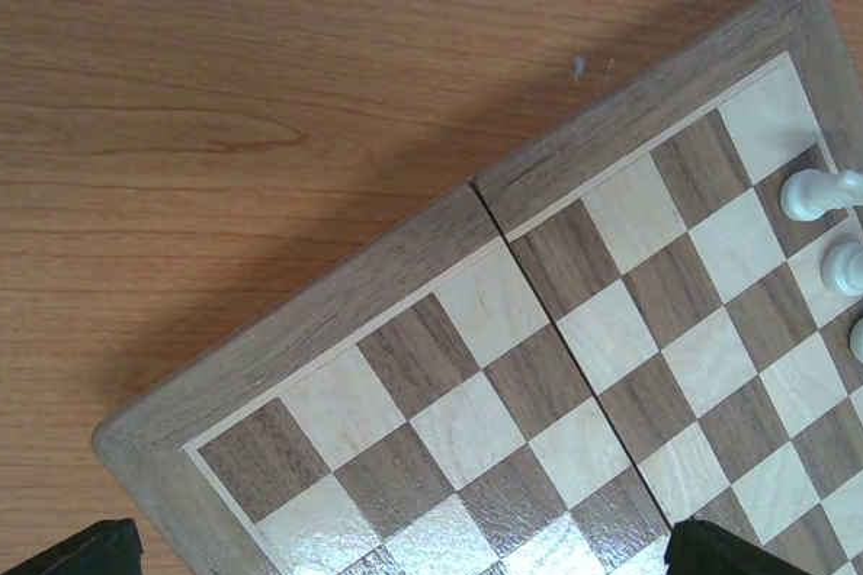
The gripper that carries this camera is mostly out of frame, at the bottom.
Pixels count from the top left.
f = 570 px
How far do the arm's fingertips sit from the small cream-white turned rook at 814,192 in centimetres? Round it.
20
Give the along-axis distance from the fingertip plane to the board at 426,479. Measure in centimetres. Round it.
8
